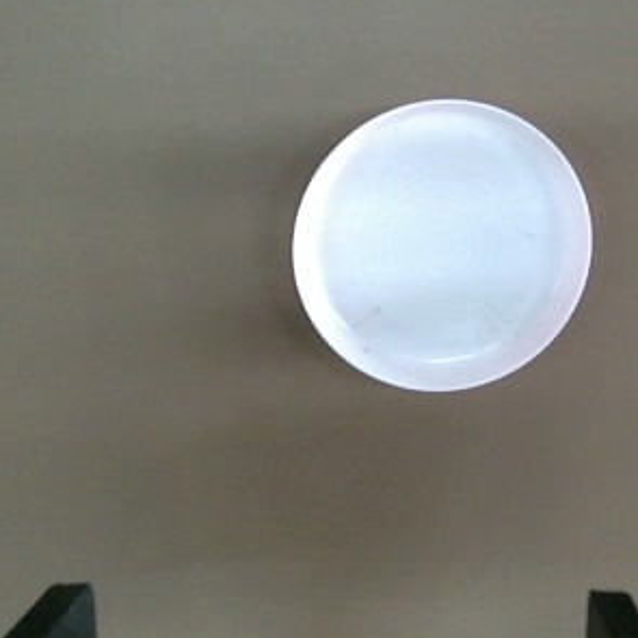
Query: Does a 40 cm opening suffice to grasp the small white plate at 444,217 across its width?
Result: yes
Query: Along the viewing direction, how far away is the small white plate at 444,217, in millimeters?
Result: roughly 525 mm
